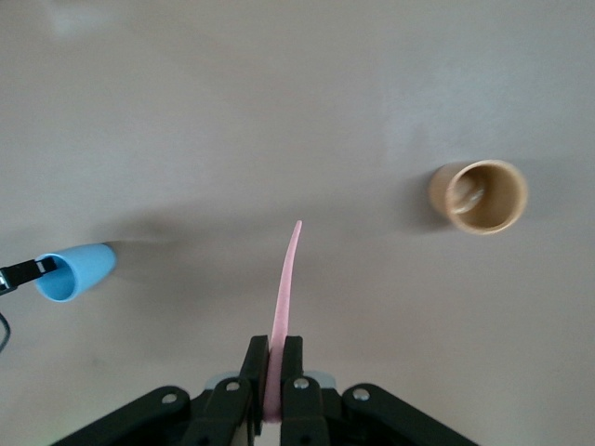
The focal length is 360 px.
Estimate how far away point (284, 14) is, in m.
0.507
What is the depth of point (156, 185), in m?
0.590
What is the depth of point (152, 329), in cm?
64.1
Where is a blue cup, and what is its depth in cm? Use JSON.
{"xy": [85, 264], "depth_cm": 54.2}
